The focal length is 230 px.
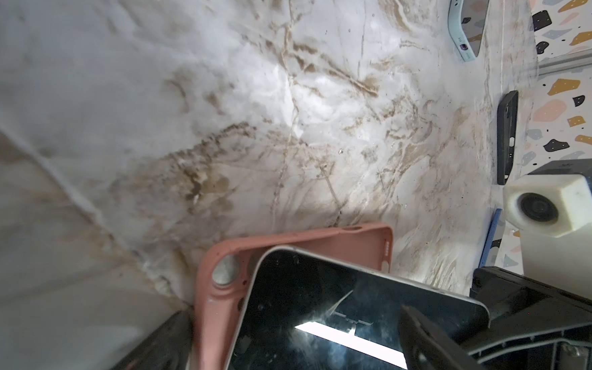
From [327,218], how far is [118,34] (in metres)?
0.124

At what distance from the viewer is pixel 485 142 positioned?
35.7 cm

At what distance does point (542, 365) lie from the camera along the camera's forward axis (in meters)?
0.133

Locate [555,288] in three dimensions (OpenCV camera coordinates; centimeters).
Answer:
(18.4, 6.9, 16.0)

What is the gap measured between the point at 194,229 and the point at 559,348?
0.211m

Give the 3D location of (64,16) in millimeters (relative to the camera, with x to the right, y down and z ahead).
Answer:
(-68, -46, 67)

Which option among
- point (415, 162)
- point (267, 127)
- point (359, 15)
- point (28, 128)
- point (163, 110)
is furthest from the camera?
point (415, 162)

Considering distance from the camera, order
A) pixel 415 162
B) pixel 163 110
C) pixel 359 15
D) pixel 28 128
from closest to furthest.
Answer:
pixel 28 128
pixel 163 110
pixel 359 15
pixel 415 162

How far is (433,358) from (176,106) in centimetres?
12.0

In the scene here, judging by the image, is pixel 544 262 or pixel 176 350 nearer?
pixel 176 350

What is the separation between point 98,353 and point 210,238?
0.167 ft

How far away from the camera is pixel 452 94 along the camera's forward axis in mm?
256

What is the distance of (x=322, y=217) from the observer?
0.466 ft

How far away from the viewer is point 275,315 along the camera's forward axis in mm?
103

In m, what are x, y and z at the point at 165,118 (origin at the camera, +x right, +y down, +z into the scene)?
(-0.049, -0.023, 0.085)

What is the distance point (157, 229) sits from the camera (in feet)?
0.280

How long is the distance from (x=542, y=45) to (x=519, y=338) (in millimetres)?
773

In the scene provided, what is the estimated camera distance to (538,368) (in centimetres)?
13.5

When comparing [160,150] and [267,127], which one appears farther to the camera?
[267,127]

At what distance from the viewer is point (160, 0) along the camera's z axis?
8.2cm

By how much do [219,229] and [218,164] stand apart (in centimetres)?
2.7

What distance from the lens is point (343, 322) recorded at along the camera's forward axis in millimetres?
114
